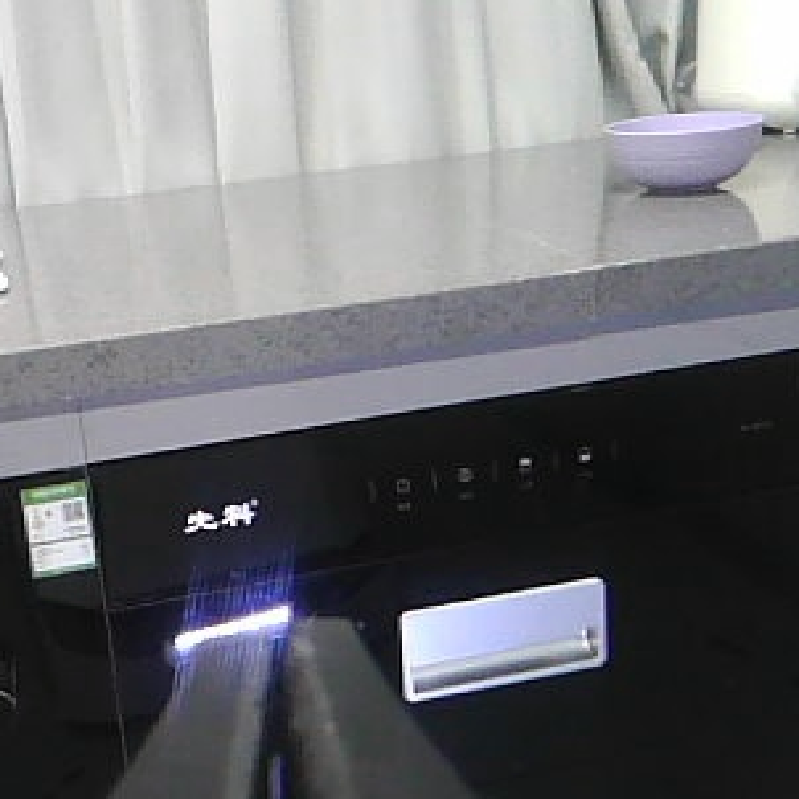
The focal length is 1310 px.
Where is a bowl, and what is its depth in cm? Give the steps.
Pixel: (670, 149)
Opposite edges: (612, 152), (752, 152)
Size in the image = 752 − 612 = 140 px
Physical size ≈ 11.5 cm
Distance = focal length × physical size / size in the image = 1310 × 11.5 / 140 = 107.6 cm
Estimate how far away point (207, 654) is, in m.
0.110
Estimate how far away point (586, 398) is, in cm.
96.1
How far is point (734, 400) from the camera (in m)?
0.988
